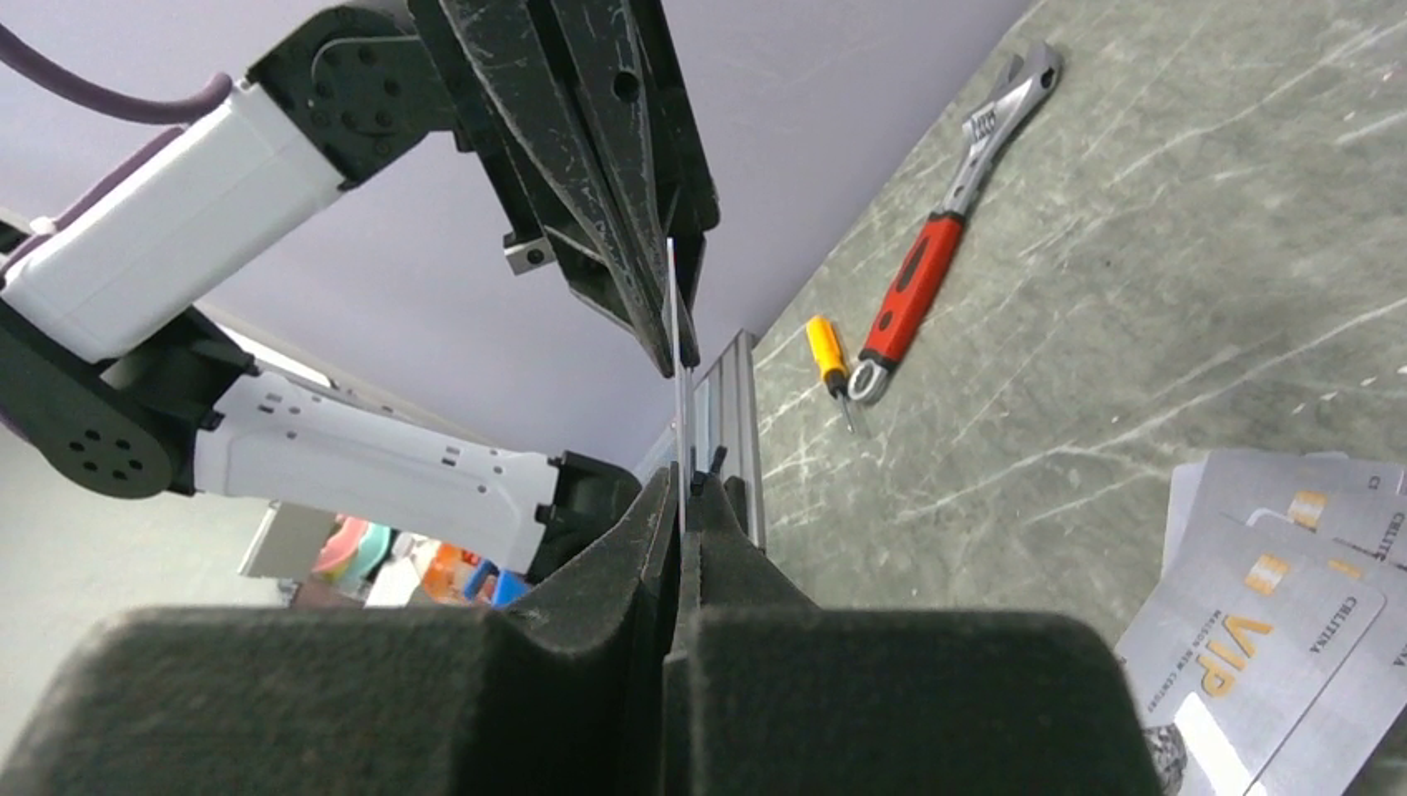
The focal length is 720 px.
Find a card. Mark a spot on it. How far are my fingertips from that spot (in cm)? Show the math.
Where the fingertips would meet: pixel (688, 485), depth ≈ 14.9 cm
Card: pixel (1253, 621), depth ≈ 21.1 cm
Forward = object depth - fingertip depth = 21.1 - 14.9 = 6.2 cm
Right of the fingertips ≈ 16.5 cm
Down from the fingertips ≈ 4.9 cm
Distance = √(forward² + right² + down²) = √(6.2² + 16.5² + 4.9²) = 18.3 cm
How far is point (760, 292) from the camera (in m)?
0.702
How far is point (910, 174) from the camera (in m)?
0.563
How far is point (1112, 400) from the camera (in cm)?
30.3
